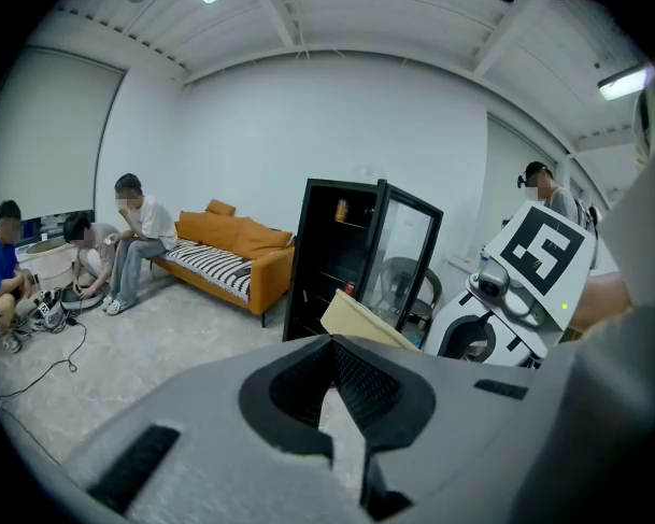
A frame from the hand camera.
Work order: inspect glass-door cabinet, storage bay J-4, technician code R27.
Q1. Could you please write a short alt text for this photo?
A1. A wide-angle view from a gripper shows several people in a white-walled room with a sofa and an open black cabinet.

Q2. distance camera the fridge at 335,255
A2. 100.8 cm

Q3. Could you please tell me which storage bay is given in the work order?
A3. Storage bay J-4

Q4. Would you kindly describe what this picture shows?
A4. In a bright room with a grey floor, a few people are gathered at the left near some cables, one person stands at the right behind a device with a black-and-white square marker, and an orange sofa and a black cabinet with its glass door open are in between.

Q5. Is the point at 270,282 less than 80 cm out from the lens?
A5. no

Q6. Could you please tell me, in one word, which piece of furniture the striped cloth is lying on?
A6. Sofa

